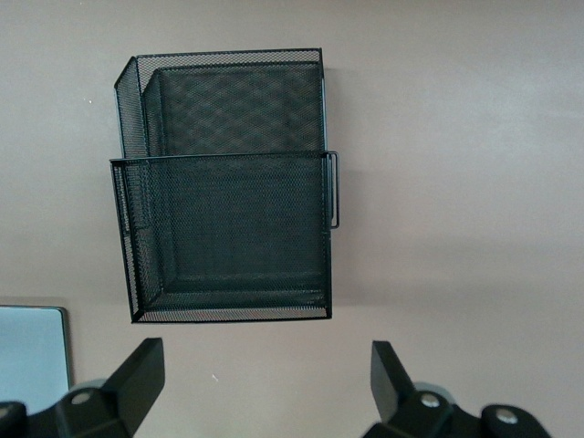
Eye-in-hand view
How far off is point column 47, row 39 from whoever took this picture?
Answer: 52.0 cm.
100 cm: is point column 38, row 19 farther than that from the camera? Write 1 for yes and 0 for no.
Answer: 0
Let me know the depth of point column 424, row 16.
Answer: 50.4 cm.
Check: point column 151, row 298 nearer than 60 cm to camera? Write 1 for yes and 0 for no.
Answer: 1
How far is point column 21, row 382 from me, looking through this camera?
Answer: 60.8 cm.
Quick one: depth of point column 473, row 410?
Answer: 60.3 cm.
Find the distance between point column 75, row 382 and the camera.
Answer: 61.1 cm.
